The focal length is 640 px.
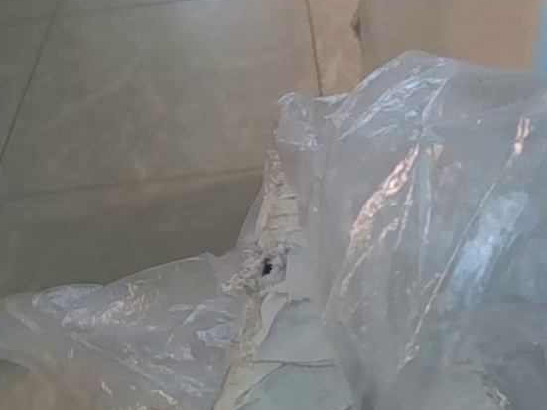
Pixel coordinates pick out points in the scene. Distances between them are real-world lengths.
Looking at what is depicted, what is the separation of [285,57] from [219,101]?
182 mm

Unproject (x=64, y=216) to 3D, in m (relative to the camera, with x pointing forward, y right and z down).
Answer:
(1.083, -0.355, 0.021)

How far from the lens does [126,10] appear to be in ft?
5.074

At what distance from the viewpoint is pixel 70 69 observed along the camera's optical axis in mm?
1394

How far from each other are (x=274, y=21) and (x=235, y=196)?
0.540 metres

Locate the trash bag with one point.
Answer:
(486,212)

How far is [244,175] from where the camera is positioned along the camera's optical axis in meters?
1.102

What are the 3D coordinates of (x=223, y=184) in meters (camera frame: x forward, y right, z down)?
(1.093, -0.086, -0.034)

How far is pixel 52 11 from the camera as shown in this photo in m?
1.578

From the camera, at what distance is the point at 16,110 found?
131.0cm

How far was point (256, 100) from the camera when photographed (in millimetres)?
1241

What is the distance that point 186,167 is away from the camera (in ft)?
3.715

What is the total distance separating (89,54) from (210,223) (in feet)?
2.030

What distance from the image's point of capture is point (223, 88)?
1279 millimetres

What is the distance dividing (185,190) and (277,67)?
37.1 cm
